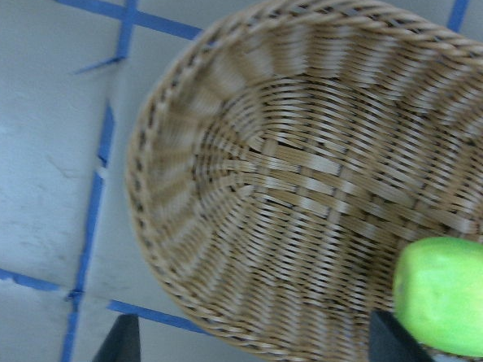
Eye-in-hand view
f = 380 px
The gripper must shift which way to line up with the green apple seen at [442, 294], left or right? right
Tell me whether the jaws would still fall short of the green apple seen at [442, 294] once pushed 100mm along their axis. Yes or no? no
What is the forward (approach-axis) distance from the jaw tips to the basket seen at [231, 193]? 14.4cm forward.
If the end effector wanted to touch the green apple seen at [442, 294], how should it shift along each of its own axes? 13.1cm right, 2.2cm down, 8.5cm forward.
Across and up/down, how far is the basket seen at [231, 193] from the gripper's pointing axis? 0.7cm left, 3.9cm up.
